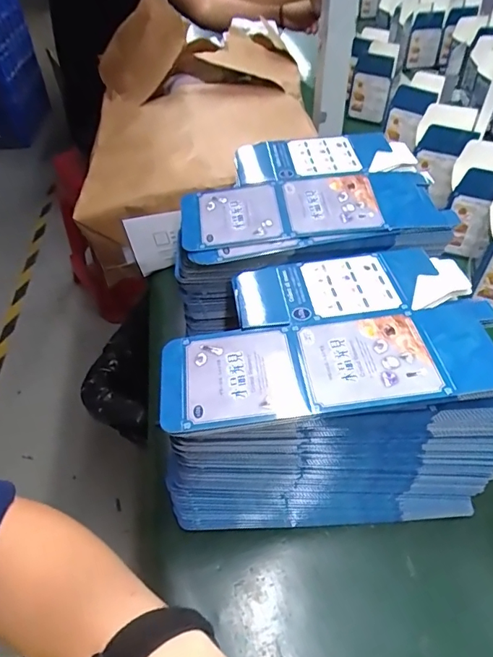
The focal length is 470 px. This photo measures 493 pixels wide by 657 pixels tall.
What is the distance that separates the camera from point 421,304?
0.358 m

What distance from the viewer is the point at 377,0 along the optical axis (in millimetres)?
1289

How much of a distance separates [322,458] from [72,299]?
1379 millimetres

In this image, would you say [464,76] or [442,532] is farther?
[464,76]

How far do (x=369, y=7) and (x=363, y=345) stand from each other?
1362 millimetres

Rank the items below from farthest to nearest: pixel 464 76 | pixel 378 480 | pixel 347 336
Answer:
pixel 464 76, pixel 378 480, pixel 347 336

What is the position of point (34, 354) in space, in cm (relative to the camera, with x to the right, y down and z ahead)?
(-64.3, 8.0, 143.8)

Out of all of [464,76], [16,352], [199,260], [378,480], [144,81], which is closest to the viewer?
[378,480]

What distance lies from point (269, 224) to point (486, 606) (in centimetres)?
34.4

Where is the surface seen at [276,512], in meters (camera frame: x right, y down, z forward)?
(0.024, 0.151, 0.387)

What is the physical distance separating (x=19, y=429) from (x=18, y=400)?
0.289 feet

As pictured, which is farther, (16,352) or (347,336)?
(16,352)

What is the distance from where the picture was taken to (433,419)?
328 mm

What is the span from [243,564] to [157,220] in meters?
0.389

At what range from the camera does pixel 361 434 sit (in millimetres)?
338

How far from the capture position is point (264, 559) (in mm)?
378

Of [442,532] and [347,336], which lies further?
[442,532]

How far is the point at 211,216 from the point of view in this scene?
43.8 centimetres

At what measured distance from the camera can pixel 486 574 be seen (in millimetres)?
359

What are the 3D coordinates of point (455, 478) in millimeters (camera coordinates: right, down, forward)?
(161, 116, 365)

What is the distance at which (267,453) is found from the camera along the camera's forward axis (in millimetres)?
356

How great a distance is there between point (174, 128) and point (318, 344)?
461mm

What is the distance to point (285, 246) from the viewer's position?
1.367 ft
